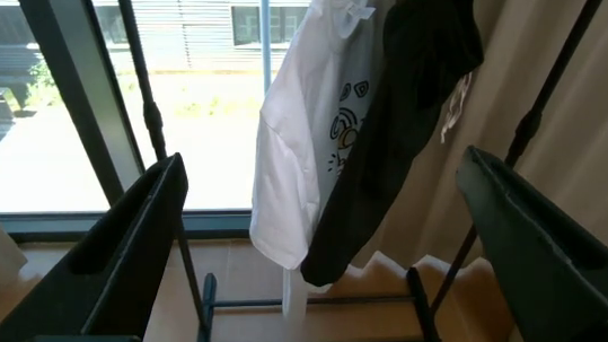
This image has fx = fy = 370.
> checking depth order, pixel (225,86) or pixel (410,3) nearer the camera?
pixel (410,3)
> For pixel (182,323) and pixel (499,29), how much farther from the camera is the first?
0.533m
> how far is pixel (499,29) from pixel (183,60) in real life
0.783m
> Tell me the distance between the camera and pixel (183,60).
1.023m
> Distance from pixel (410,3) to pixel (385,255)?
1.074m
